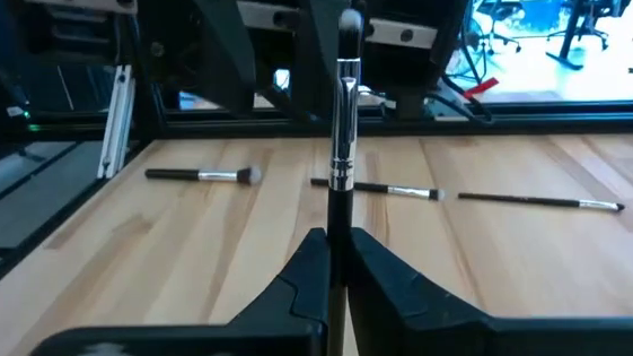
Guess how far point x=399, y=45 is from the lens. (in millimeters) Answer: Around 180 mm.
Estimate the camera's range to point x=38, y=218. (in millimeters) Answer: Around 365 mm.
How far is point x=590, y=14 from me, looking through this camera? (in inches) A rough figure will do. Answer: Around 149 in.
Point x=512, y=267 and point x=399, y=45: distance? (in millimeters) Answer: Around 196 mm.
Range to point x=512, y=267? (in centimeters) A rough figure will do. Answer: Around 28 cm.
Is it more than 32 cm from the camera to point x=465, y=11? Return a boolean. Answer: False
